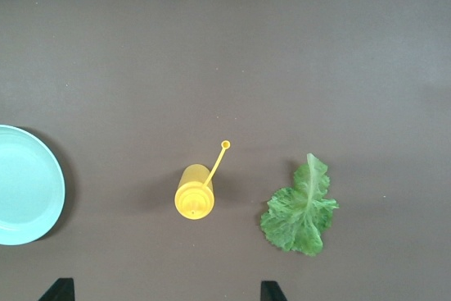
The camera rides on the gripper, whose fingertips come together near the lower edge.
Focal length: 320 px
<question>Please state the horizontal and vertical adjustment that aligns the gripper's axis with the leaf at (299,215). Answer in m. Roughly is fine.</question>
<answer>Shift 0.19 metres to the right and 0.05 metres down.</answer>
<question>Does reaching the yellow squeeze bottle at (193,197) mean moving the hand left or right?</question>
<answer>Pretty sure it's right.</answer>
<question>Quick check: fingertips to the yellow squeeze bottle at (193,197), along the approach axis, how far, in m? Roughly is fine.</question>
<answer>0.21 metres from the fingertips.</answer>
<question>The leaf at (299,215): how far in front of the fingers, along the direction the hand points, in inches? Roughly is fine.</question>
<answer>13 inches in the pointing direction.</answer>
